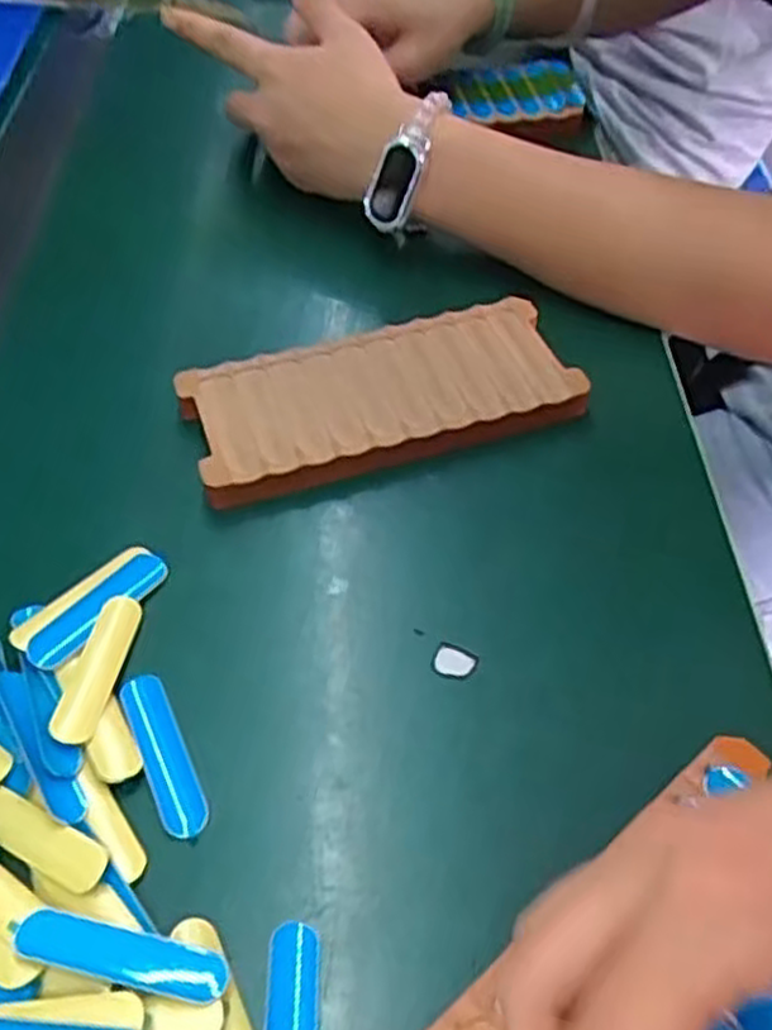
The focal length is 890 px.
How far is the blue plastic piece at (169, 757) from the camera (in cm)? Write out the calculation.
Edges: (138, 676), (193, 839)
Real size ≈ 5.9 cm
Size in pixels = √((193 - 138)² + (839 - 676)²) = 172 px
Depth = focal length · real size / size in pixels = 890 · 5.9 / 172 = 30.5 cm
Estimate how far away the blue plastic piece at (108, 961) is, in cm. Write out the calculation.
Edges: (15, 930), (228, 983)
Real size ≈ 6.3 cm
Size in pixels = √((228 - 15)² + (983 - 930)²) = 219 px
Depth = focal length · real size / size in pixels = 890 · 6.3 / 219 = 25.6 cm
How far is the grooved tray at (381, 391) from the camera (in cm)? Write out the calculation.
Edges: (199, 466), (584, 372)
Real size ≈ 18.2 cm
Size in pixels = √((584 - 199)² + (466 - 372)²) = 396 px
Depth = focal length · real size / size in pixels = 890 · 18.2 / 396 = 40.9 cm
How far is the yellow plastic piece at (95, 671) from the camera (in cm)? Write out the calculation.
Edges: (129, 597), (61, 743)
Real size ≈ 5.8 cm
Size in pixels = √((129 - 61)² + (743 - 597)²) = 161 px
Depth = focal length · real size / size in pixels = 890 · 5.8 / 161 = 32.1 cm
